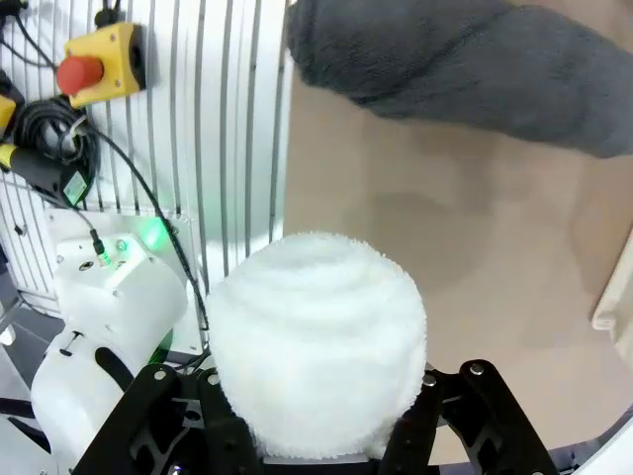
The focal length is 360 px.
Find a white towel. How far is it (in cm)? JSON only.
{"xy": [317, 322], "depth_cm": 8.6}
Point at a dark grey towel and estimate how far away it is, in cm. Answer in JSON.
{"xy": [524, 73], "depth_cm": 13.1}
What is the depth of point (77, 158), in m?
0.361
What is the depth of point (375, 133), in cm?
22.3
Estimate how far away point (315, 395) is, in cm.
8.0
